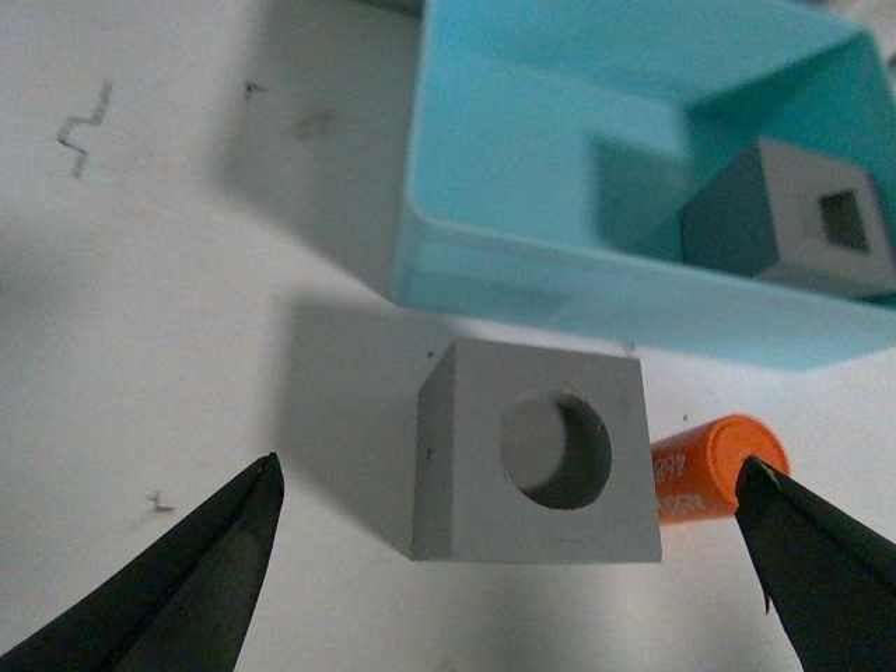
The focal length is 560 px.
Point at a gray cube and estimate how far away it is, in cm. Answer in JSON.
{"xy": [499, 497], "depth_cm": 21.2}
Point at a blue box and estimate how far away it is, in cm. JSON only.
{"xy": [574, 119], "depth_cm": 41.8}
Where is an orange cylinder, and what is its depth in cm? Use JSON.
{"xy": [697, 462], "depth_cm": 25.2}
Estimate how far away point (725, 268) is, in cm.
34.1
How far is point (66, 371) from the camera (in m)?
0.27
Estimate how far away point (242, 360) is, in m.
0.29
